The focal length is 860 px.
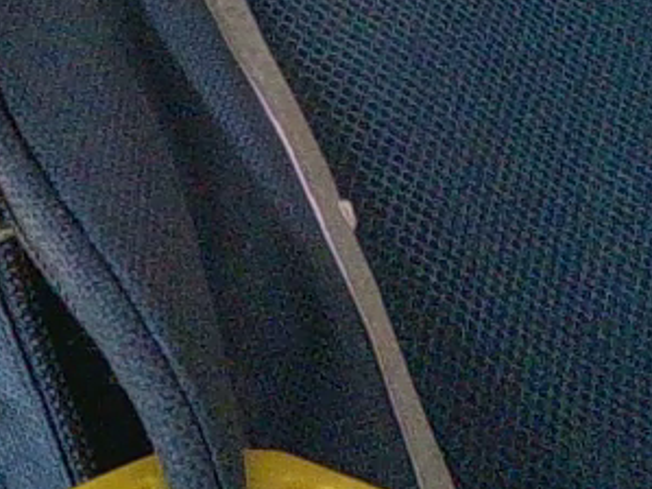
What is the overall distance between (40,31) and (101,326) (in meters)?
0.043

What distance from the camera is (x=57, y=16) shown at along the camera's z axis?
0.105 meters

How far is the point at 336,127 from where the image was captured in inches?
5.19

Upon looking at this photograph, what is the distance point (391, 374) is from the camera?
0.395 ft

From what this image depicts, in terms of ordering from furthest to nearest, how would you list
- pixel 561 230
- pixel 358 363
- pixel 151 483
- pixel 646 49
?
pixel 646 49
pixel 561 230
pixel 358 363
pixel 151 483

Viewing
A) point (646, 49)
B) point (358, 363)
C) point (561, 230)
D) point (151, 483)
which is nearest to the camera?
point (151, 483)

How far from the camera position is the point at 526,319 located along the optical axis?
13.3 cm

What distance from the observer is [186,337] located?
8.2cm

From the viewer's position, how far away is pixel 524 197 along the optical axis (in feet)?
0.457

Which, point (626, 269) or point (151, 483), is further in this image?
point (626, 269)

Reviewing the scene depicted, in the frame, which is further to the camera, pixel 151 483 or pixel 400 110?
pixel 400 110

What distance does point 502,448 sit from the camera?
4.93 inches

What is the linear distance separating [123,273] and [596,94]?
98 millimetres

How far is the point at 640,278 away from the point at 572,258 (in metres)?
0.011

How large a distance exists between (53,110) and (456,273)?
0.214ft

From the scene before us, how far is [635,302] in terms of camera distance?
0.139 meters

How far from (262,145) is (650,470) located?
71mm

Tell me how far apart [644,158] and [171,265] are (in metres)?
0.093

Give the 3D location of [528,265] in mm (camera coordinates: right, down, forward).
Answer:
(30, 3, 136)

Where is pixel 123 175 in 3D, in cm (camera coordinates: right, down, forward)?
(-2.2, -0.7, 9.3)

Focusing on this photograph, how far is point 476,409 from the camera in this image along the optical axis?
0.412ft

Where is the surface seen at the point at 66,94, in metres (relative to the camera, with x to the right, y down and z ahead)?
(-0.030, -0.017, 0.096)

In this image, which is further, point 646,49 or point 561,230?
point 646,49
